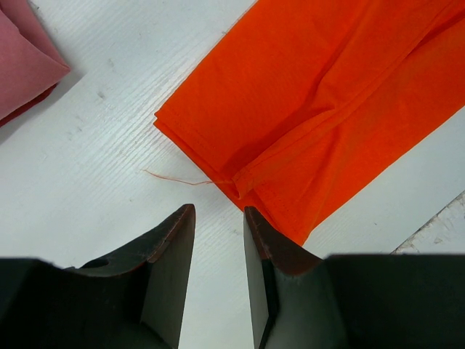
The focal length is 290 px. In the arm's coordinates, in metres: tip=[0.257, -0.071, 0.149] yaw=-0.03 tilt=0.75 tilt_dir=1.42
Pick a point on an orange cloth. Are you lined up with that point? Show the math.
Orange cloth: at (317, 91)
Where the gripper would land if lowered vertically: (210, 179)
Error right in the picture: about 0.099 m
Error up in the picture: about 0.082 m
Picture right, in the arm's axes = (cos(yaw), sin(yaw)) = (cos(-0.03), sin(-0.03)) = (1.000, -0.030)
Picture up, in the arm's axes = (-sin(yaw), cos(yaw)) = (0.030, 1.000)
Move = error right * picture right + error up * picture up = 0.099 * (1.000, -0.030) + 0.082 * (0.030, 1.000) = (0.101, 0.079) m
Goal = tip + move = (0.257, -0.071) + (0.101, 0.079) = (0.358, 0.008) m
Length of the move = sqrt(0.101^2 + 0.079^2) = 0.128 m
Lined up (within 0.02 m)? 0.128 >= 0.02, so no
